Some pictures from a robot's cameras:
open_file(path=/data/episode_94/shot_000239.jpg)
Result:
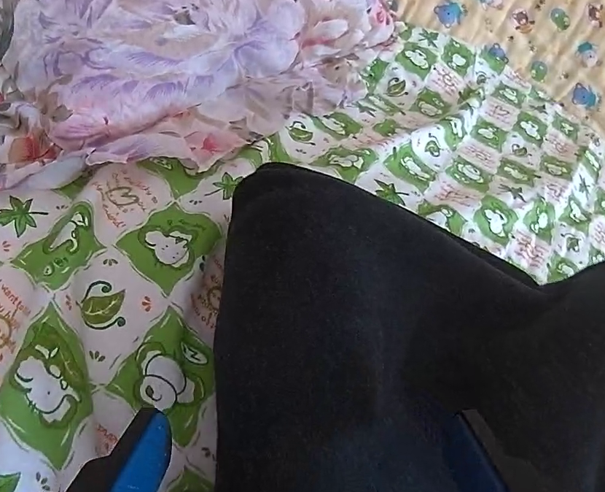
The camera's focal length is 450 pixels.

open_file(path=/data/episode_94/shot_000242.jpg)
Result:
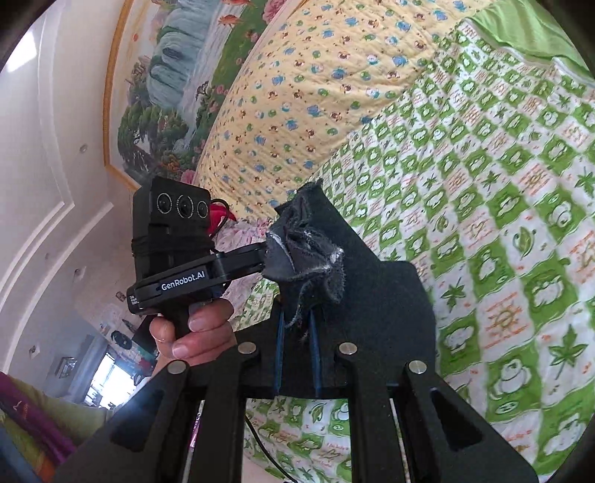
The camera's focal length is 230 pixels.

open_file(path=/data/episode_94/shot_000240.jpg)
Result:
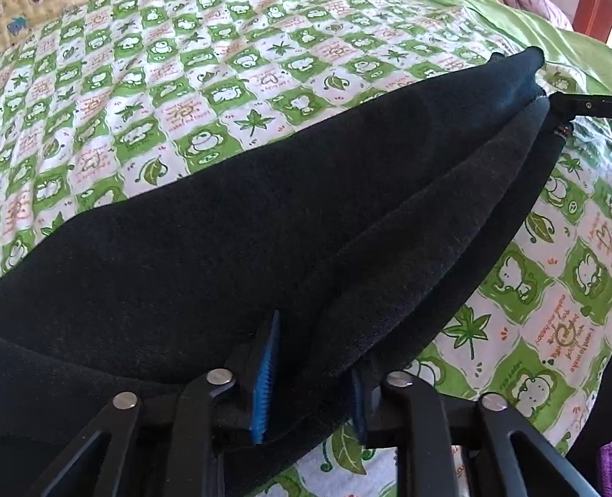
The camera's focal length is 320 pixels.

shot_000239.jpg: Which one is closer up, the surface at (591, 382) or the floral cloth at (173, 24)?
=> surface at (591, 382)
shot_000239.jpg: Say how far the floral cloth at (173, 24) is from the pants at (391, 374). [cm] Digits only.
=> 23.9
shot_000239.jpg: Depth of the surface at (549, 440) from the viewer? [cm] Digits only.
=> 13.0
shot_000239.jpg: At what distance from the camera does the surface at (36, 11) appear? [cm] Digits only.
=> 21.0
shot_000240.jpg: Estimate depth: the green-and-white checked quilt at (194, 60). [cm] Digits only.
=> 26.5
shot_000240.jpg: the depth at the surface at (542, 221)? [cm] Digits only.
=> 15.2
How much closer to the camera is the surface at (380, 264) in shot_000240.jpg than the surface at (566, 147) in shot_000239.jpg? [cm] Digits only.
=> 32.5
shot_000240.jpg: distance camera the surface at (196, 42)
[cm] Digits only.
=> 28.5
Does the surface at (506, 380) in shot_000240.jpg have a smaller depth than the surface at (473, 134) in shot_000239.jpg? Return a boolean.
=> true
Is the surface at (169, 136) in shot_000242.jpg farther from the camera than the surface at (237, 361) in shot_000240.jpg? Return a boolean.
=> true
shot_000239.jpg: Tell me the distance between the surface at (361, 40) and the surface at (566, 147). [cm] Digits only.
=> 25.2
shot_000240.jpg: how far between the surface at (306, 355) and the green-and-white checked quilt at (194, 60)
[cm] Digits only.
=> 30.0
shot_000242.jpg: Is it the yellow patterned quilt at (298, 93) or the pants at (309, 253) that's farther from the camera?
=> yellow patterned quilt
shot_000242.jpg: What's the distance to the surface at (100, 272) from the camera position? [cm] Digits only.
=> 223.1
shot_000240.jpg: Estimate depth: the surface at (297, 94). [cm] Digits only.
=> 22.9
